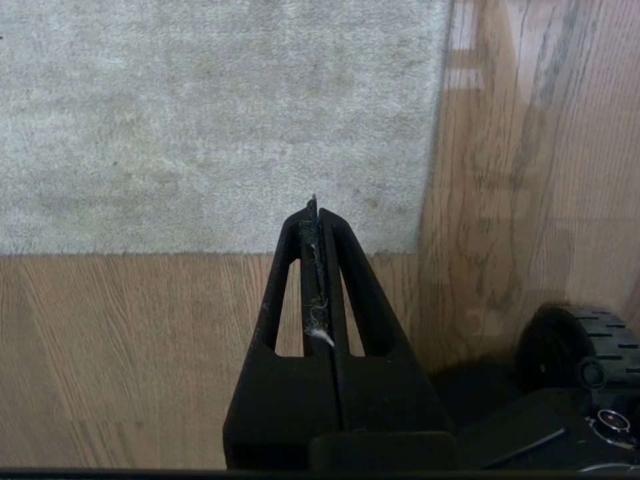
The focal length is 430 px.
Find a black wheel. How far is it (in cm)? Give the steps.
Position in the image: (572, 334)
Opposite edges: (517, 349), (638, 346)
Size in pixels = √((638 − 517)² + (349 − 346)²) = 121 px
Real size ≈ 12.9 cm
Distance from the camera = focal length × real size ÷ size in pixels = 430 × 12.9 ÷ 121 = 45.8 cm
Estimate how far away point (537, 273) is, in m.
0.524
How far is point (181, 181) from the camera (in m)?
0.477
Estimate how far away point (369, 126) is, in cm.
44.7
